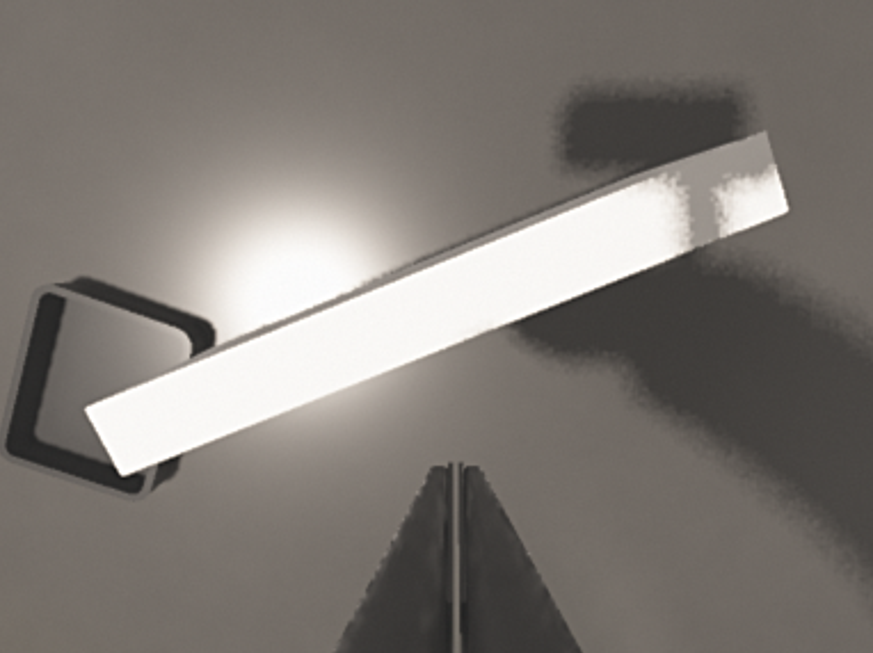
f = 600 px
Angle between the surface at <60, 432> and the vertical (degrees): 90 degrees
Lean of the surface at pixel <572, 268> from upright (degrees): 90 degrees
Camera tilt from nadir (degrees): 8 degrees
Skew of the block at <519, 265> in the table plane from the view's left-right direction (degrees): 22 degrees
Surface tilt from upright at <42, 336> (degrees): 2 degrees
